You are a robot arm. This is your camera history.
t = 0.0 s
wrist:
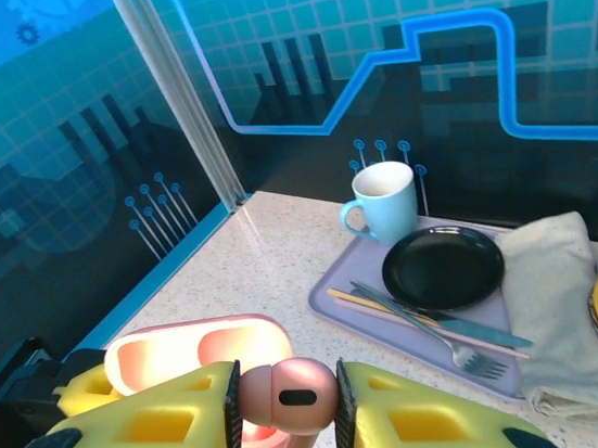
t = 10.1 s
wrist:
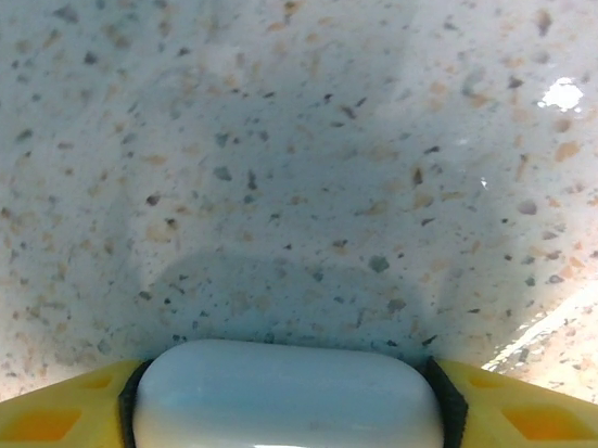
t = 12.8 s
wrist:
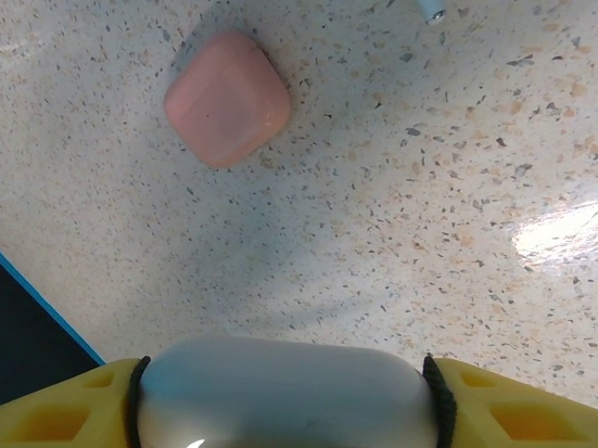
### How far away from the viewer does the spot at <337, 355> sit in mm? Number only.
82

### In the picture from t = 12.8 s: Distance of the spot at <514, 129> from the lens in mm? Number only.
139

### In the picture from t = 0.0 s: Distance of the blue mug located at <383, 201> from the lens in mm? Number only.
571

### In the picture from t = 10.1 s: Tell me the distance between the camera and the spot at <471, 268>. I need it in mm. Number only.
81

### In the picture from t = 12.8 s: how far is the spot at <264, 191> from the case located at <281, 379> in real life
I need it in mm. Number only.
145

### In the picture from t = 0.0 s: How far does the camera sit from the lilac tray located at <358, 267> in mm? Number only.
622

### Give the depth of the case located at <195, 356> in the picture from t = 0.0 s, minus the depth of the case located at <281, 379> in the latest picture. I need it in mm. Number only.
53

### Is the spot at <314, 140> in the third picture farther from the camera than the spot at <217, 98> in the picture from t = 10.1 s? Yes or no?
yes

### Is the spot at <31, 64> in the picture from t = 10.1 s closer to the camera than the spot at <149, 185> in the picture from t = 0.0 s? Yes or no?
yes

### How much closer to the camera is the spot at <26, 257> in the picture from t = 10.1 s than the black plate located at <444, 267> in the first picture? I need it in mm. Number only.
481

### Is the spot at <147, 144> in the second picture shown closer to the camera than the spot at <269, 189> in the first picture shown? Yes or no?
yes

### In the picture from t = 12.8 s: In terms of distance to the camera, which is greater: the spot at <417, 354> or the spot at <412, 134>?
spot at <417, 354>

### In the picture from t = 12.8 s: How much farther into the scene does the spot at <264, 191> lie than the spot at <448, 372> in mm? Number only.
130

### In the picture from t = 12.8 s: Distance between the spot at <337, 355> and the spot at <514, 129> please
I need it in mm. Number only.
101

